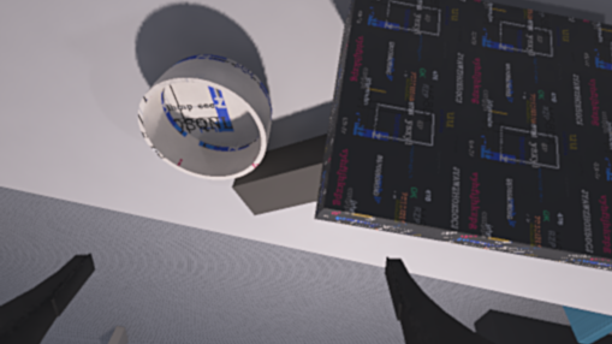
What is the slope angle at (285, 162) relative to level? 90°
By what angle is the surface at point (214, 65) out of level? 86°
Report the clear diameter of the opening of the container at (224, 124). 3.2 inches
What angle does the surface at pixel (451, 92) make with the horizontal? 58°
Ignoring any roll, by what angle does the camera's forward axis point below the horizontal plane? 45°
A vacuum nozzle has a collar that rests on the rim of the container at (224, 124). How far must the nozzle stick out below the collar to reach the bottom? 1.3 inches
